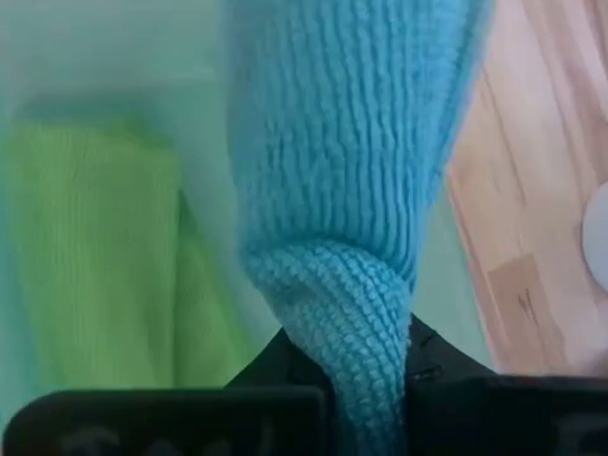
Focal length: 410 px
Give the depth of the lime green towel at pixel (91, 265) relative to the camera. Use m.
It's about 0.166 m away.
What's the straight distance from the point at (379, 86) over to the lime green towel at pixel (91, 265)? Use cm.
It's about 14.4 cm.
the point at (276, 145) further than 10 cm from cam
no
